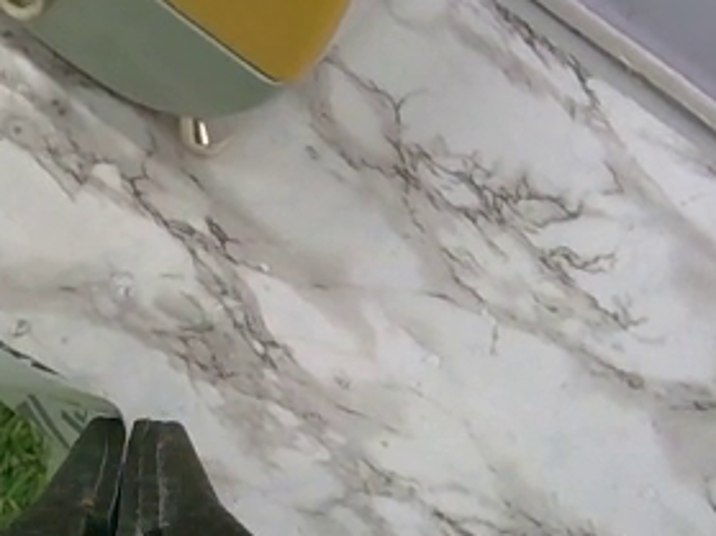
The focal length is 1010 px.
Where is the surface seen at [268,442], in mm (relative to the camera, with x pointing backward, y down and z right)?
(-395, 69, -36)

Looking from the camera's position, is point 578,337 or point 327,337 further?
point 578,337

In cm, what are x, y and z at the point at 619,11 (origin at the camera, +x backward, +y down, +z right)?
(-54.4, -12.9, 12.9)

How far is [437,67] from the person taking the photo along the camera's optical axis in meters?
0.500

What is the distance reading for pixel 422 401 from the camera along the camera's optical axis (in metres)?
0.423

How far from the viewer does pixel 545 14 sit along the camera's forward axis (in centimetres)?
53.5

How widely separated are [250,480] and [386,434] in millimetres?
60

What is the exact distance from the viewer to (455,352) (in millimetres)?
437

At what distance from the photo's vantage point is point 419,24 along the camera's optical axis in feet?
1.667

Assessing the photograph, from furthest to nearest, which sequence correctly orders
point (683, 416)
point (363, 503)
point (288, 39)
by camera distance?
point (683, 416) > point (363, 503) > point (288, 39)

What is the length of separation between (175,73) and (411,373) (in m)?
0.155

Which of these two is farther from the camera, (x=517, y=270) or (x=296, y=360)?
(x=517, y=270)

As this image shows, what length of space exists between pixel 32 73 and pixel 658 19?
0.309m

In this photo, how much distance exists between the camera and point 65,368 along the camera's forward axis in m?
0.383

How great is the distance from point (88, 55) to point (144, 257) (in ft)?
0.282

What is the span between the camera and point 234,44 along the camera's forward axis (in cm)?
34.8

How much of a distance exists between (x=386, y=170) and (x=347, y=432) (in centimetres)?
12.5

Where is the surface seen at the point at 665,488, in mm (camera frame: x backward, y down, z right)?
(-439, 91, 125)

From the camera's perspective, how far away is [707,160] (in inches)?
20.60

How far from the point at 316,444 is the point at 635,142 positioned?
22.6 centimetres

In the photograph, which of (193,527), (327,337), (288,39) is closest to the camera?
(193,527)

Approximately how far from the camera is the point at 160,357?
0.396 metres
